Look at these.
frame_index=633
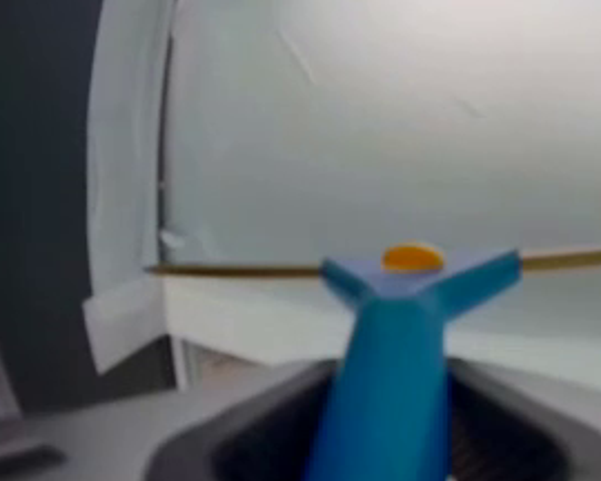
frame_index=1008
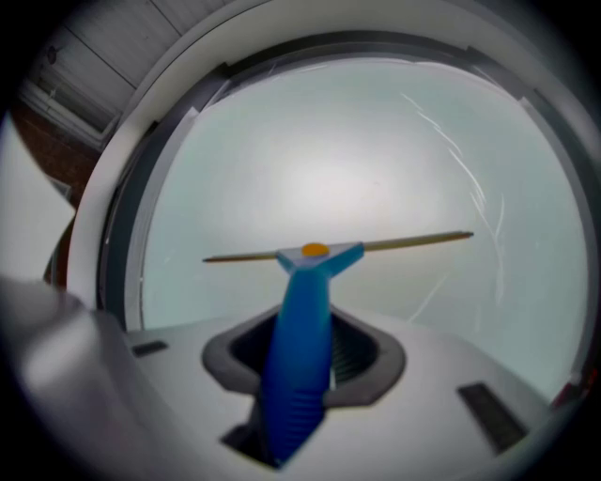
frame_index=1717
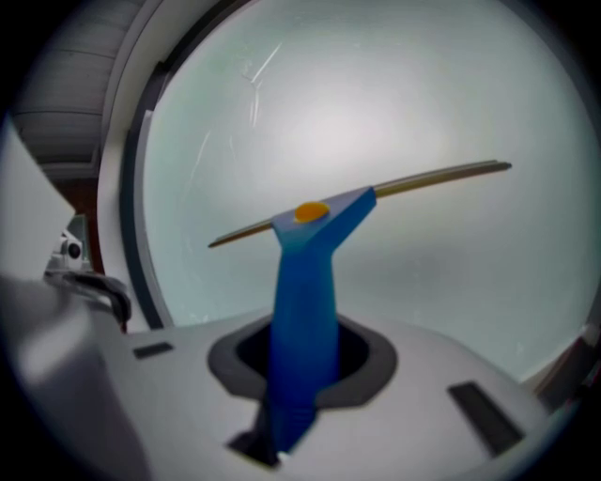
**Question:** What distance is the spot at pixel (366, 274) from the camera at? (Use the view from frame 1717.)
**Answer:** 12.4 centimetres

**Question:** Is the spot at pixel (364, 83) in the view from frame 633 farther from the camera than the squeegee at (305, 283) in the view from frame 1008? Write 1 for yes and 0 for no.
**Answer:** 1

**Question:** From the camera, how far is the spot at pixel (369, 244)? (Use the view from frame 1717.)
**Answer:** 11.9 centimetres

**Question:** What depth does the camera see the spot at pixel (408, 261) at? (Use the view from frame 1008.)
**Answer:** 13.3 centimetres

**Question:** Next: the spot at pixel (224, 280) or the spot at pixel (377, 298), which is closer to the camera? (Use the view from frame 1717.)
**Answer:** The spot at pixel (377, 298)

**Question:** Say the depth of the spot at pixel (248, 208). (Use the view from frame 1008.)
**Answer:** 20.6 centimetres

